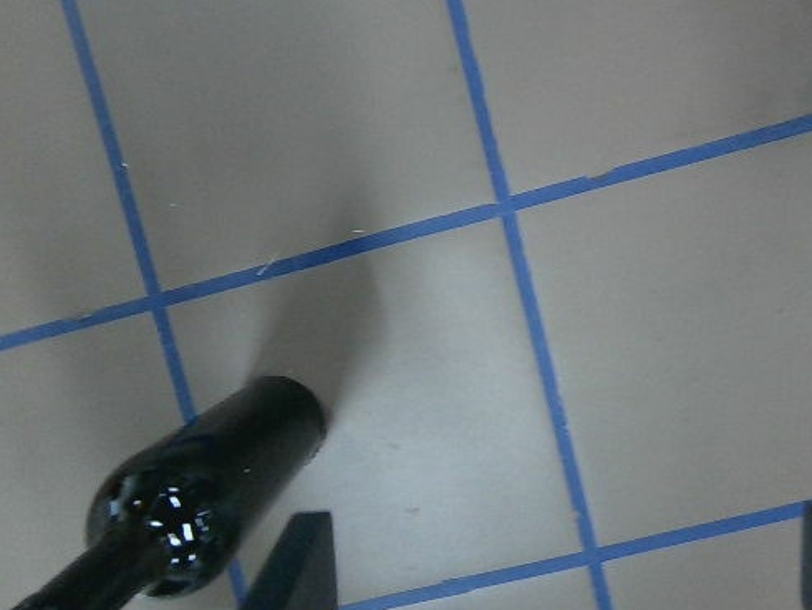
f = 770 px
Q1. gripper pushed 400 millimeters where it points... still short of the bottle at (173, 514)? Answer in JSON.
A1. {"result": false}

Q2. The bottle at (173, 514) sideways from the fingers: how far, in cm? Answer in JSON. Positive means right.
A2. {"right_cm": -16.0}

